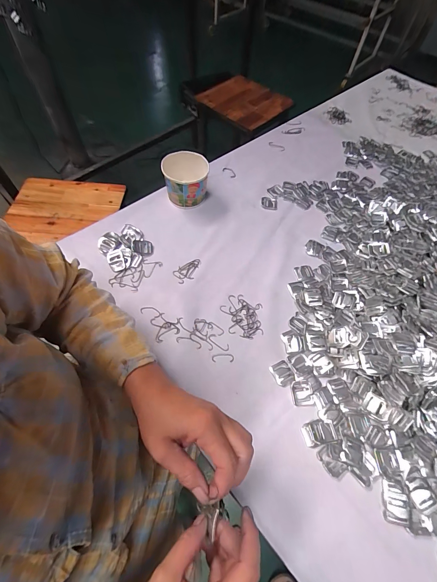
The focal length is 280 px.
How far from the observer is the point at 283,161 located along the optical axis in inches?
26.43

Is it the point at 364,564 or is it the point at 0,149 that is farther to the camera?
the point at 0,149

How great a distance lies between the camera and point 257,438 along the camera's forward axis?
1.261ft

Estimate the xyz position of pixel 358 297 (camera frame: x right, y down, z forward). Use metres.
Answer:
(0.239, 0.011, 0.475)

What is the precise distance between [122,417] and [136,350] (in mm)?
124

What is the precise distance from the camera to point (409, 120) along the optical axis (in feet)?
2.59

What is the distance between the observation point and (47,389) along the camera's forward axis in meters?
0.23

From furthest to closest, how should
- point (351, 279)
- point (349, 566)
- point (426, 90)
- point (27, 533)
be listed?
point (426, 90)
point (351, 279)
point (349, 566)
point (27, 533)

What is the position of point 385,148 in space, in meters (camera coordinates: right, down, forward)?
(0.420, -0.358, 0.703)

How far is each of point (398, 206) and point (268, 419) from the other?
0.50m

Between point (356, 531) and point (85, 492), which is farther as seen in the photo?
point (356, 531)

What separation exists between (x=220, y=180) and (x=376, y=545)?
26.05 inches

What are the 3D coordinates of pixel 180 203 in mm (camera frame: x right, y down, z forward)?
(-80, -181, 578)

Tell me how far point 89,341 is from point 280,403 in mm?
277

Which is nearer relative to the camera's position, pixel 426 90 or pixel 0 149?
pixel 426 90

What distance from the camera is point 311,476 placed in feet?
1.20

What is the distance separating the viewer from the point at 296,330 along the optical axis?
0.46 meters

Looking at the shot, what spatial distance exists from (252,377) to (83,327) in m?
0.25

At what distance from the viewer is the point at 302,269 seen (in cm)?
52.7

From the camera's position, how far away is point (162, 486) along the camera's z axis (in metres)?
0.44

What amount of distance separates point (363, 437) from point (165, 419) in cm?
29.8

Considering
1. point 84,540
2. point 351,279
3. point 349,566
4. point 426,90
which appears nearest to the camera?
point 84,540

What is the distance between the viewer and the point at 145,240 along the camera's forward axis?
0.54m
